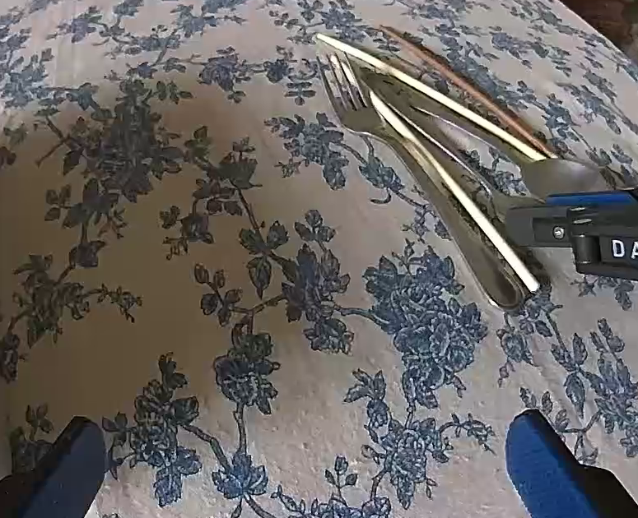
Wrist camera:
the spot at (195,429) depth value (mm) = 172
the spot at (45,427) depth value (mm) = 163
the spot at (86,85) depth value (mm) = 280
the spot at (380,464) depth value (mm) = 172
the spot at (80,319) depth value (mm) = 191
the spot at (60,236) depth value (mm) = 214
